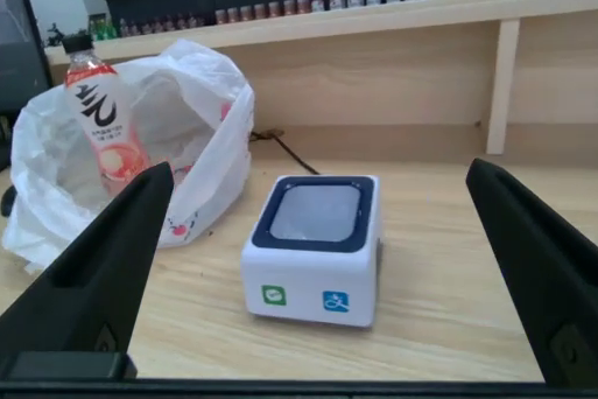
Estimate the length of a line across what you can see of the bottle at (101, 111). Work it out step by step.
Actual size ≈ 6.0 cm
Endpoints: (80, 121), (129, 99)
Apparent size = sqrt((129 - 80)^2 + (121 - 99)^2) = 54 px
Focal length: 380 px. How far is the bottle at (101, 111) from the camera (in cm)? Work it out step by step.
Depth = focal length * actual size / apparent size = 380 * 6.0 / 54 = 42.2 cm
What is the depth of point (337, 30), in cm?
45.5
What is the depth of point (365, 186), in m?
0.316
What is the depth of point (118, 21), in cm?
213.3
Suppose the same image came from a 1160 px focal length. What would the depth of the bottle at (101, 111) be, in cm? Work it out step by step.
Depth = focal length * actual size / apparent size = 1160 * 6.0 / 54 = 128.9 cm
